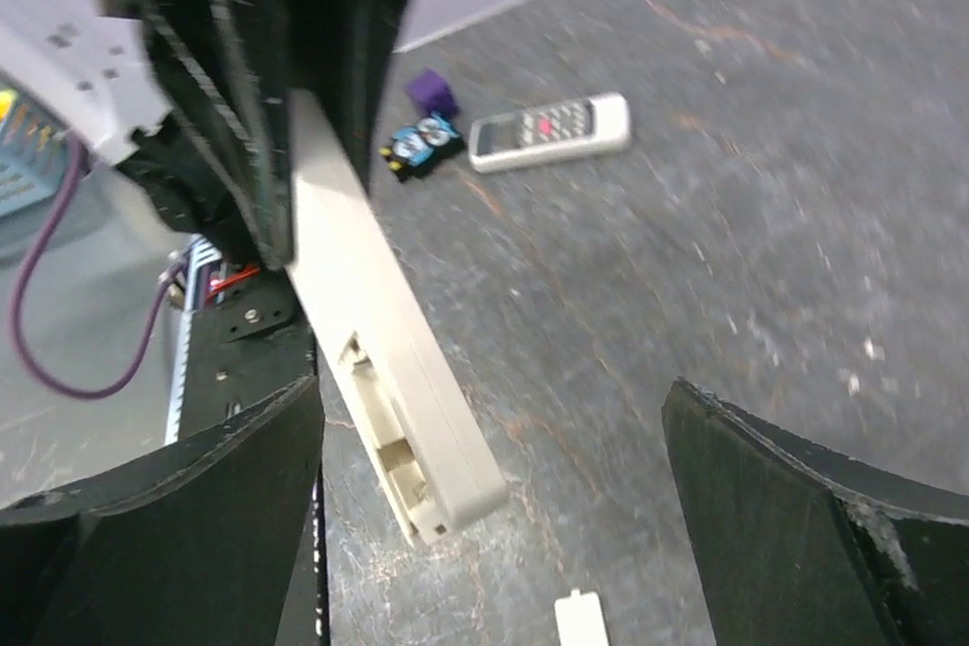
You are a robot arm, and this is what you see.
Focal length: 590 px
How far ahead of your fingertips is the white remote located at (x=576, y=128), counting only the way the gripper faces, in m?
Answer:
0.342 metres
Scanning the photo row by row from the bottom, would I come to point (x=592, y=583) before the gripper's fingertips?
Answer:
Yes
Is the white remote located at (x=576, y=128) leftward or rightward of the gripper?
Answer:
Right
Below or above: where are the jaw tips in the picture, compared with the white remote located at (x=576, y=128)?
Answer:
Below
